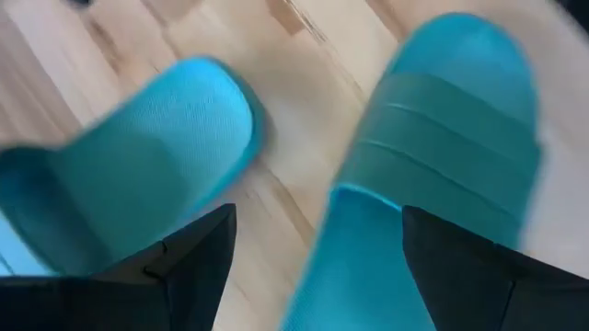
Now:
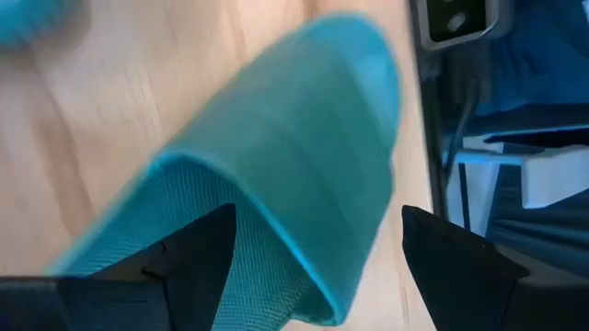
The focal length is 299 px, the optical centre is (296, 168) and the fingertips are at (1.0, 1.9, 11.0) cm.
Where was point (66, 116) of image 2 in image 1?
[284, 184]
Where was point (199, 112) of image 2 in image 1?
[346, 156]
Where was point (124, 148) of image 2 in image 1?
[317, 191]
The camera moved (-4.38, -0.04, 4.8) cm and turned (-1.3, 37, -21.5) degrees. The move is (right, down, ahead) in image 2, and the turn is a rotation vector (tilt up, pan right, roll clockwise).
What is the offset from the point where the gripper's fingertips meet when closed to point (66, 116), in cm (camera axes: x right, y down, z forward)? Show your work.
Match in image 1: (284, 184)
Lens distortion: small, but the shift is too small to rely on once the turn is undone
Depth by eye ≈ 11.7 cm
Right of the camera = (x - centre x) · depth / focal length = (66 - 296) · 11.7 / 299 = -9.0 cm
Down from the camera = (y - centre y) · depth / focal length = (116 - 168) · 11.7 / 299 = -2.0 cm
From the fingertips = (right, down, depth) - fingertips = (-9.0, -2.0, 11.7) - (1.0, 1.9, 11.0) = (-10.0, -3.9, 0.7) cm
If I closed now, would that point be between the fingertips? no
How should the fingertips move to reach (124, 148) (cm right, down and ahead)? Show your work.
Match in image 1: (317, 191)
Lens distortion: small
Without the rotation = (317, 191) rotated by (1.3, -37, 21.5) degrees = (96, 153)
Disparity in x = 96 - 124 = -28 px
Pixels from centre = 96 - 296 = -200 px
Depth = (focal length · move right - pixels from centre · move ahead) / disparity = (299 · (-4.38) - (-200) · 4.8) / (-28) = (-1309.62 - (-960)) / (-28) = -349.62 / (-28) = 12.5 cm
Right of the camera = (x - centre x) · depth / focal length = (124 - 296) · 12.5 / 299 = -7.2 cm
Down from the camera = (y - centre y) · depth / focal length = (148 - 168) · 12.5 / 299 = -0.8 cm
From the fingertips = (right, down, depth) - fingertips = (-7.2, -0.8, 12.5) - (1.0, 1.9, 11.0) = (-8.2, -2.7, 1.5) cm
If I closed now, would that point be between the fingertips? no
